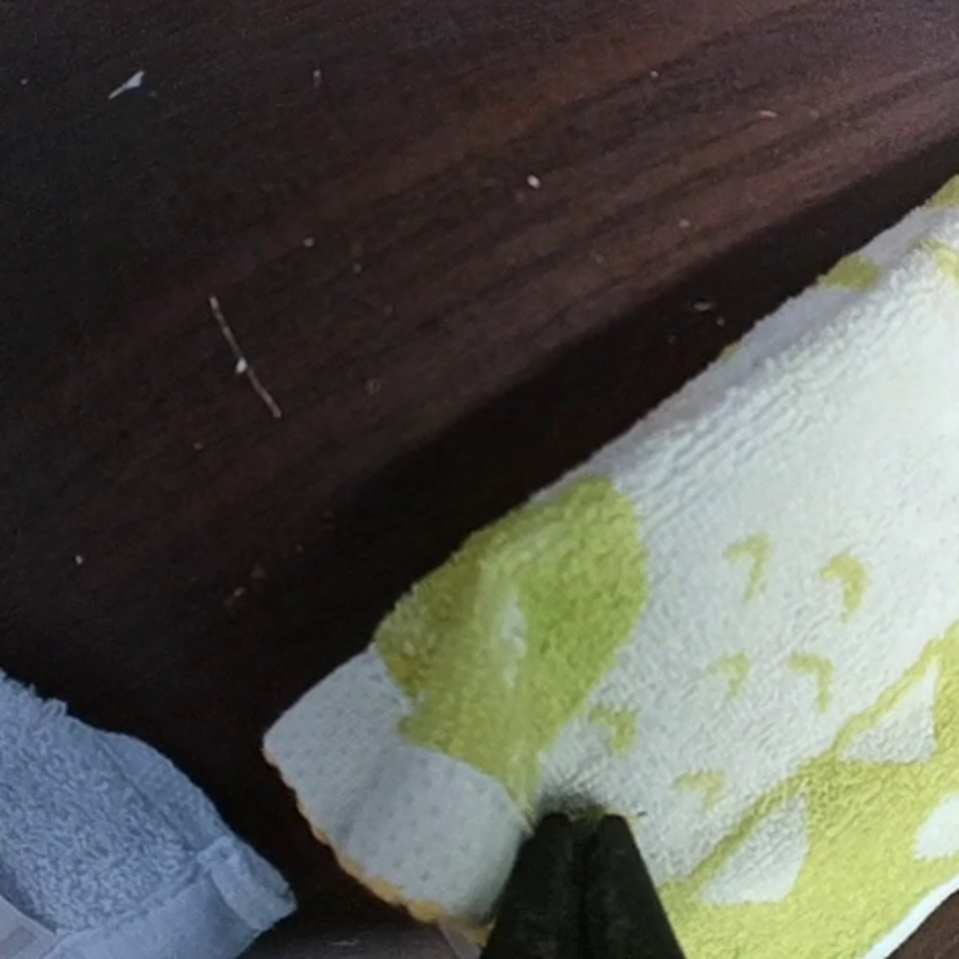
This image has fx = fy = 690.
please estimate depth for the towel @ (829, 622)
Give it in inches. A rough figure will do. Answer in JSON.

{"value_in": 4}

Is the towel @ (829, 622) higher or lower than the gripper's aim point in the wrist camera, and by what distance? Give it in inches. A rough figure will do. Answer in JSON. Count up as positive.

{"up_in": 1}

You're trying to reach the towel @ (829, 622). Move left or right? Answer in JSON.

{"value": "right"}

